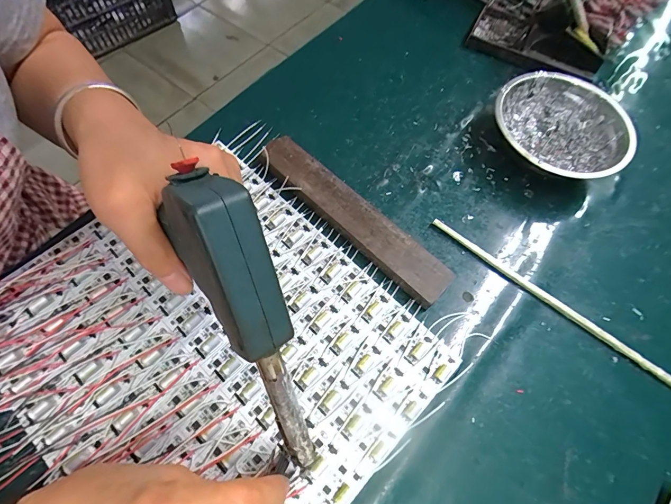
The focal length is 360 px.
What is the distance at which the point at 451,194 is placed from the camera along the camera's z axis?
343 mm

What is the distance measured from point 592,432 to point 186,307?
31.1 centimetres

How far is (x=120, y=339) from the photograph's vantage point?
0.875ft

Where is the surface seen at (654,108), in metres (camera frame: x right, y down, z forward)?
(0.330, -0.148, 0.376)

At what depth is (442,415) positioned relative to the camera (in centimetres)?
25.6

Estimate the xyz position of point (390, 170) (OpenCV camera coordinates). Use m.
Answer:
(0.054, -0.080, 0.354)

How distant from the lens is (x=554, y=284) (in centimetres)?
30.5

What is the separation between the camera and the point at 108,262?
29.3 centimetres

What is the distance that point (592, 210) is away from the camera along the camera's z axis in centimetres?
33.6

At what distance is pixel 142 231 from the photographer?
0.191 meters

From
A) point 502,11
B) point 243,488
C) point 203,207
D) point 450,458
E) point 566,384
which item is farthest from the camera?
point 502,11

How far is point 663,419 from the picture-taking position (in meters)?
0.260

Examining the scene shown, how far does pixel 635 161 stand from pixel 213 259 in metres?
0.407

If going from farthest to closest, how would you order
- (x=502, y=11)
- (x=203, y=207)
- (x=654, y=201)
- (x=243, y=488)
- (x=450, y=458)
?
1. (x=502, y=11)
2. (x=654, y=201)
3. (x=450, y=458)
4. (x=243, y=488)
5. (x=203, y=207)

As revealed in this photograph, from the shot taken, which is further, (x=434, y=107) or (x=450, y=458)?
(x=434, y=107)

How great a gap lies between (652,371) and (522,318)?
0.099m

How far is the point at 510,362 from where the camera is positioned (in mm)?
277

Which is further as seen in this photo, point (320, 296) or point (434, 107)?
point (434, 107)

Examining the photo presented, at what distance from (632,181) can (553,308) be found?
165 millimetres

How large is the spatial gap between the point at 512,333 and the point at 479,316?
0.027 m

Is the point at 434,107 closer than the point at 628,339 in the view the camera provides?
No

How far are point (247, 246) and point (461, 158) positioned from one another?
0.278 metres

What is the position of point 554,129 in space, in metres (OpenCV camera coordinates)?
(0.222, -0.124, 0.368)
